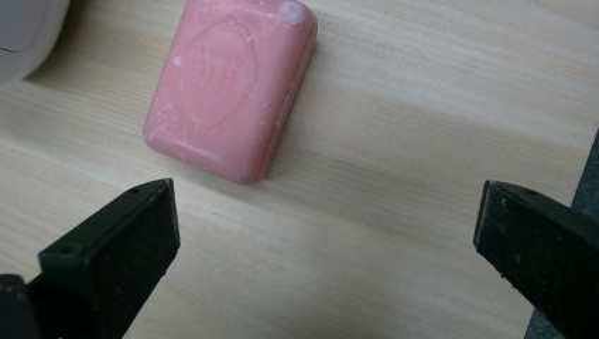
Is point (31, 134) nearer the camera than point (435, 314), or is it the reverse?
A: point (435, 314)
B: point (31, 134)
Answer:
A
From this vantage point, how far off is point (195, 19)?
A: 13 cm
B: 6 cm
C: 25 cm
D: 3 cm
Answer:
A
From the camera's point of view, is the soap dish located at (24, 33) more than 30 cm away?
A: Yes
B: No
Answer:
B
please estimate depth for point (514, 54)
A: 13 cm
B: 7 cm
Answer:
A
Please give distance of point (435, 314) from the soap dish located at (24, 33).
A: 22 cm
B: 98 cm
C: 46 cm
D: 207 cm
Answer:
A
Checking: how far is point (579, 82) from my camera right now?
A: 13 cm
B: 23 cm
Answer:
A
